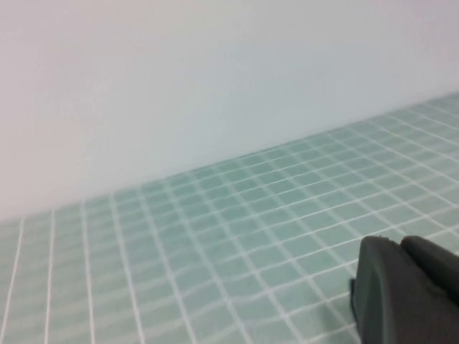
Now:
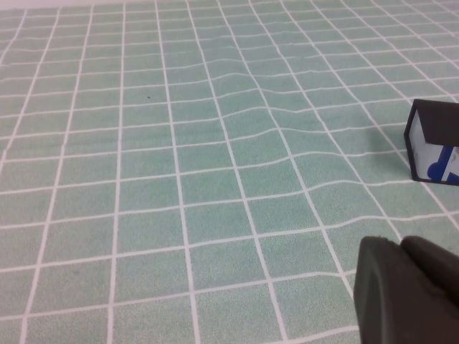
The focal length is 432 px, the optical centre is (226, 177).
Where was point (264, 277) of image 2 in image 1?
out of view
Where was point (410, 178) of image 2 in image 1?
out of view
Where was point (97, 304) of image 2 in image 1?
out of view
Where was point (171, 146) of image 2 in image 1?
out of view
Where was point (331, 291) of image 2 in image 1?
out of view
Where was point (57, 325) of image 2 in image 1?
out of view
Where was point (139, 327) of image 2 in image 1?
out of view
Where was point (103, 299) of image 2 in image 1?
out of view
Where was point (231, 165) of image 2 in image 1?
out of view
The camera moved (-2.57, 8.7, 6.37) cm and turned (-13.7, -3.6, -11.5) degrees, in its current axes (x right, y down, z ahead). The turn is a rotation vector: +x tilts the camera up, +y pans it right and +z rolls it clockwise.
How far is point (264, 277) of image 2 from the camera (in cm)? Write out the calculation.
In image 1: out of view, so can't triangulate
Estimated depth ≈ 27.9 cm
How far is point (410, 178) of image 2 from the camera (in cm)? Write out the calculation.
In image 1: out of view, so can't triangulate
Estimated depth ≈ 34.7 cm
